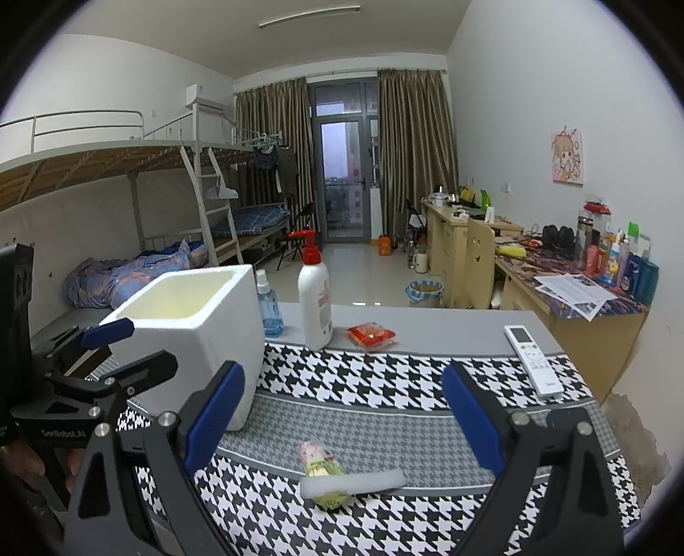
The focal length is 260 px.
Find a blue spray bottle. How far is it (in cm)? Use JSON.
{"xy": [267, 306], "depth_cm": 46.5}
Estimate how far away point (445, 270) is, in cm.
201.2
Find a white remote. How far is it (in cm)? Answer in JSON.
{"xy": [532, 362], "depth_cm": 32.7}
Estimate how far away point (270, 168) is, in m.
2.797
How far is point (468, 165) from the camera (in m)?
2.645
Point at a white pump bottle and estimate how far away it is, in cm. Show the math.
Pixel: (314, 294)
Edges: (298, 292), (329, 287)
Size in pixels = √((329 − 298)² + (292 − 287)²) = 31 px
Actual size ≈ 5.1 cm
Depth = focal length × actual size ÷ size in pixels = 260 × 5.1 ÷ 31 = 42.8 cm
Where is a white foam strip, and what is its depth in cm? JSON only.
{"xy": [352, 482], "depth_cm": 19.1}
